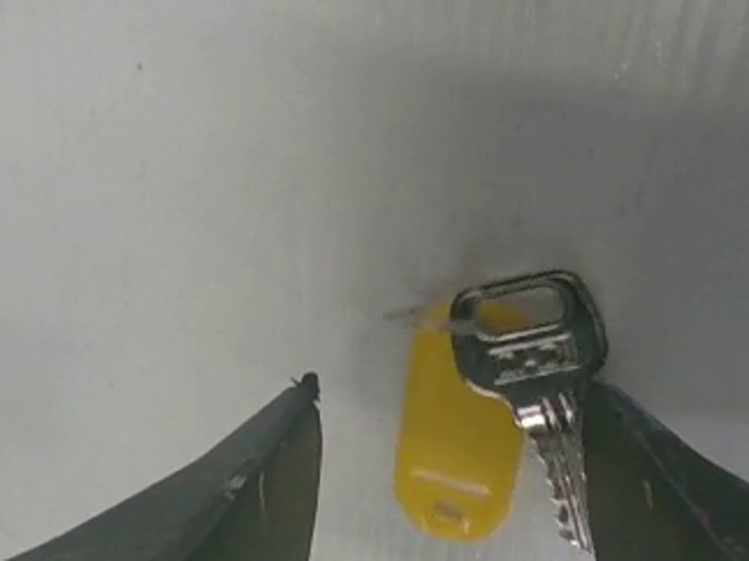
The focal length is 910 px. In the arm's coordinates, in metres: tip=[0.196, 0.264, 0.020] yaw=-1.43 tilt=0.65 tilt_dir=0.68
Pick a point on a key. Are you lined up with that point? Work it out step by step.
Key: at (462, 450)
Going straight down, the gripper lands at: (463, 391)
Offset right in the image ≈ 0.000 m
Offset up in the image ≈ -0.011 m
Image right, in the arm's axes = (cos(yaw), sin(yaw)) = (cos(-1.43), sin(-1.43)) = (0.140, -0.990)
Image up, in the arm's axes = (-sin(yaw), cos(yaw)) = (0.990, 0.140)
Move = offset right · image right + offset up · image up = 0.000 · (0.140, -0.990) + (-0.011) · (0.990, 0.140) = (-0.011, -0.002) m
Target = tip + move = (0.196, 0.264) + (-0.011, -0.002) = (0.185, 0.262) m
Distance to move = √((-0.011)² + (-0.002)²) = 0.011 m
Lined up (within 0.02 m)? 0.011 < 0.02, so yes
